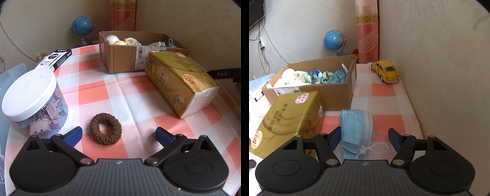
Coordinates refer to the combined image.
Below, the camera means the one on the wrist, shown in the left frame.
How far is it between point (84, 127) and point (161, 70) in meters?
0.16

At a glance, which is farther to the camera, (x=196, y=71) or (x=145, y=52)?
(x=145, y=52)

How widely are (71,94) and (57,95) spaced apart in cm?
6.7

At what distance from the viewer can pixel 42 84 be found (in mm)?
119

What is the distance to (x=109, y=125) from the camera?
158mm

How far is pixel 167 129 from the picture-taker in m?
0.15

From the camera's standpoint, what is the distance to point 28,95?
10.5 cm

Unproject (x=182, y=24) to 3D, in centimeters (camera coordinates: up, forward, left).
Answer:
(32.8, 33.7, -27.3)

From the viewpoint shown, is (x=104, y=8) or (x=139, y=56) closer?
(x=139, y=56)

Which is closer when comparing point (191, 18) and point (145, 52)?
point (145, 52)

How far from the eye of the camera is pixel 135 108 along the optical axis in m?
0.18

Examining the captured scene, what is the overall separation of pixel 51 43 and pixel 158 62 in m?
1.20

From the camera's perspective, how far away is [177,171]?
48 mm

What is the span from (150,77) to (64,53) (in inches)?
10.51

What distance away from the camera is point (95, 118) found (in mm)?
154

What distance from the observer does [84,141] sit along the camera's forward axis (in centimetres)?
14.2

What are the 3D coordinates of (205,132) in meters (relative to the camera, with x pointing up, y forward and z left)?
(-0.054, 0.145, -0.150)
